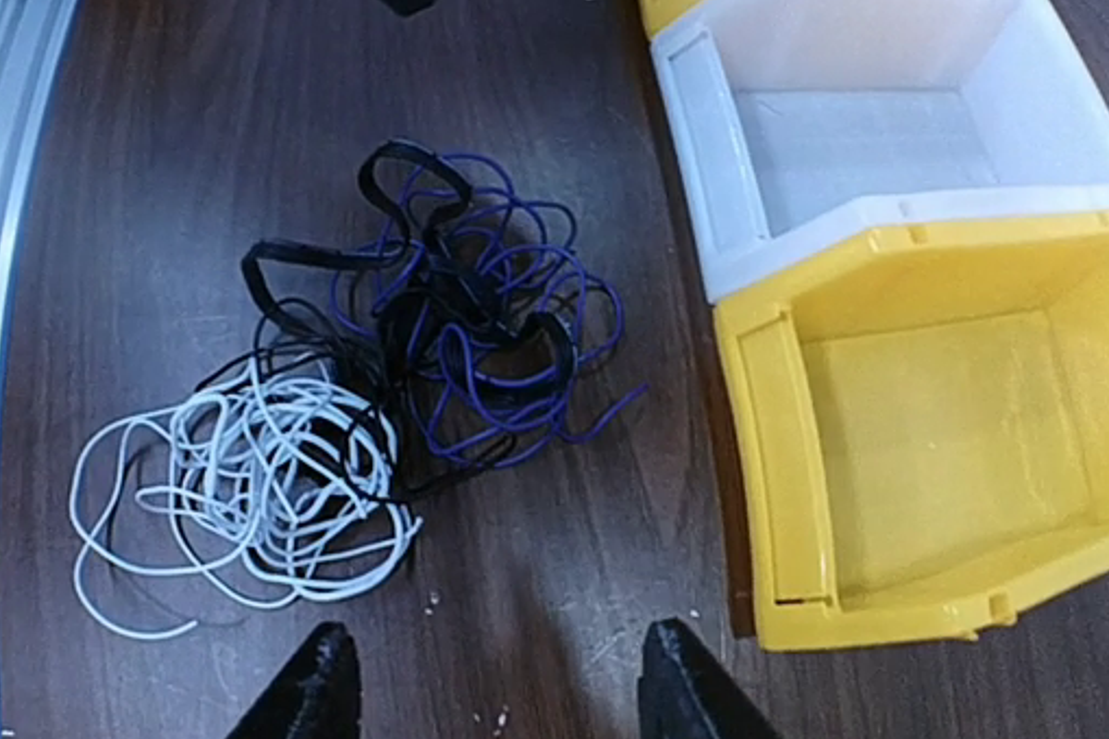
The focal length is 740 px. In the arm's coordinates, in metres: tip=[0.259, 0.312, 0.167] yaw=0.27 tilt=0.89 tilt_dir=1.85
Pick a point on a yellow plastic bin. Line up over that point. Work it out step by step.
Yellow plastic bin: at (953, 395)
Going straight down, the gripper lands at: (506, 636)
Gap right in the image ≈ 0.183 m
Gap up in the image ≈ 0.075 m
Image right, in the arm's axes = (cos(yaw), sin(yaw)) = (cos(0.27), sin(0.27)) = (0.964, 0.267)
Image up, in the arm's axes = (-sin(yaw), cos(yaw)) = (-0.267, 0.964)
Move = gap right · image right + gap up · image up = 0.183 · (0.964, 0.267) + 0.075 · (-0.267, 0.964) = (0.156, 0.121) m
New position = tip + move = (0.259, 0.312) + (0.156, 0.121) = (0.415, 0.433) m
Length of the move = √(0.156² + 0.121²) = 0.197 m
Lined up already (within 0.02 m)? 0.197 ≥ 0.02, so no
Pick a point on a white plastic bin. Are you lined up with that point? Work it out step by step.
White plastic bin: at (848, 97)
Going straight down, the gripper lands at: (506, 636)
Gap right in the image ≈ 0.168 m
Gap up in the image ≈ 0.222 m
Image right, in the arm's axes = (cos(yaw), sin(yaw)) = (cos(0.27), sin(0.27)) = (0.964, 0.267)
Image up, in the arm's axes = (-sin(yaw), cos(yaw)) = (-0.267, 0.964)
Move = gap right · image right + gap up · image up = 0.168 · (0.964, 0.267) + 0.222 · (-0.267, 0.964) = (0.103, 0.259) m
New position = tip + move = (0.259, 0.312) + (0.103, 0.259) = (0.362, 0.571) m
Length of the move = √(0.103² + 0.259²) = 0.279 m
Lined up (within 0.02 m)? 0.279 ≥ 0.02, so no
